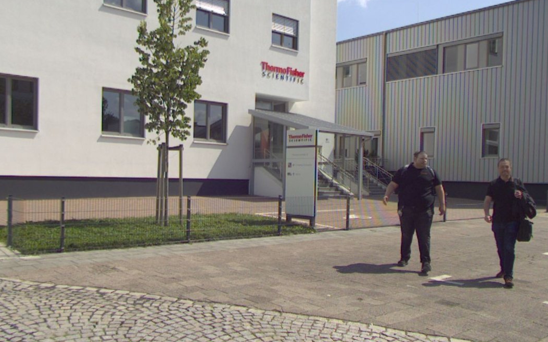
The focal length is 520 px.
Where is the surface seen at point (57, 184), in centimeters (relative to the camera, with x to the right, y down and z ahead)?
(-768, 45, 1767)

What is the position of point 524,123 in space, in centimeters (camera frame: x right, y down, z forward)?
(1300, -235, 2861)

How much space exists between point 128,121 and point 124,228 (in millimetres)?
10789

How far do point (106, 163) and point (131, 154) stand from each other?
111 centimetres

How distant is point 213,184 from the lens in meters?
22.6

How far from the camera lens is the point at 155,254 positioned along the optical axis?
27.5ft

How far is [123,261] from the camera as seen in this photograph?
25.3ft

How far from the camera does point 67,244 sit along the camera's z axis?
27.3 feet

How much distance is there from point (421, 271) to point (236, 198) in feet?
43.3

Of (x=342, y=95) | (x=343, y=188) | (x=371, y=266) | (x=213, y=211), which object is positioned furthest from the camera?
(x=342, y=95)

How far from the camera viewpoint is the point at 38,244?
329 inches

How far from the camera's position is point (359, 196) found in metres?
24.4

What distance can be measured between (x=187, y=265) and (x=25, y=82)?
54.1 ft

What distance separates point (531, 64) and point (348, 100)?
1163 centimetres

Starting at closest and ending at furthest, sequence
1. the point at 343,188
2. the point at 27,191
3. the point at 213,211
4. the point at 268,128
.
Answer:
1. the point at 213,211
2. the point at 27,191
3. the point at 343,188
4. the point at 268,128

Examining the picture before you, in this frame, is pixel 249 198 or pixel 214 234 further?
pixel 249 198

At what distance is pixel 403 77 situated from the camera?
33.7 meters

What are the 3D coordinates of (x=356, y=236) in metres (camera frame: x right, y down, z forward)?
(1.86, 1.43, 11.99)

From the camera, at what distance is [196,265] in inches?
300

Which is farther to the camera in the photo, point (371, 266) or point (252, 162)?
point (252, 162)

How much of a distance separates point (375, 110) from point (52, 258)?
29.7 meters

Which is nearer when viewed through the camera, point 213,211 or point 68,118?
point 213,211

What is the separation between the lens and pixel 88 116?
18.4 m
